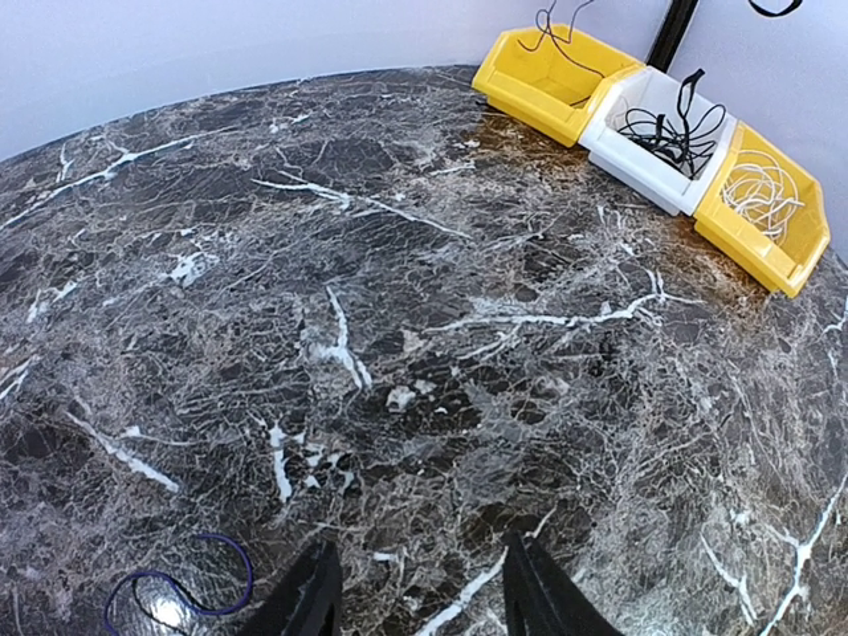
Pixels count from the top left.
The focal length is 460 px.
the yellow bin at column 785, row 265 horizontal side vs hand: right
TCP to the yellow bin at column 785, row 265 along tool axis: 0.23 m
